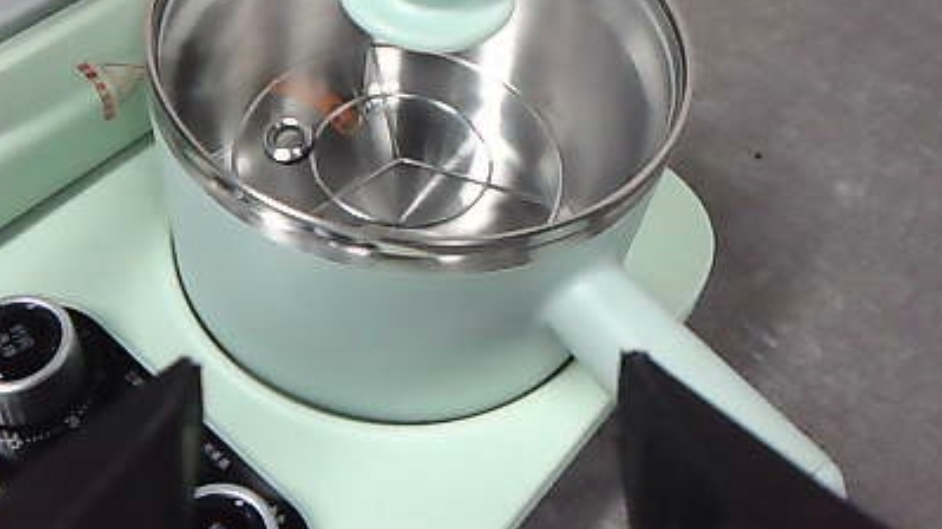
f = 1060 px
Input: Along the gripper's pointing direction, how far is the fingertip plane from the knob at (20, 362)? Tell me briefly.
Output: Approximately 154 mm.
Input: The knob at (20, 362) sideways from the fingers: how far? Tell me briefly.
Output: 110 mm left, roughly.
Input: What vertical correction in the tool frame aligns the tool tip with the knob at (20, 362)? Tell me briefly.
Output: The gripper should go 97 mm down.
